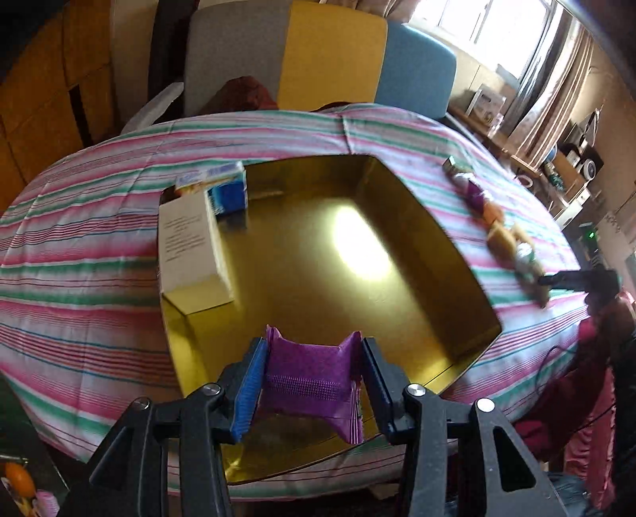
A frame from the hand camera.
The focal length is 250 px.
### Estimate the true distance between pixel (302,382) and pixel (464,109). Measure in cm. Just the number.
164.4

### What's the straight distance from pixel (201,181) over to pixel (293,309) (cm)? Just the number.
15.4

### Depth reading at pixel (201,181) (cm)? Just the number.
21.0

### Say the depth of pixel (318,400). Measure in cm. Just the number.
9.3

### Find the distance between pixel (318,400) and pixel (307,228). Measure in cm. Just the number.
21.1

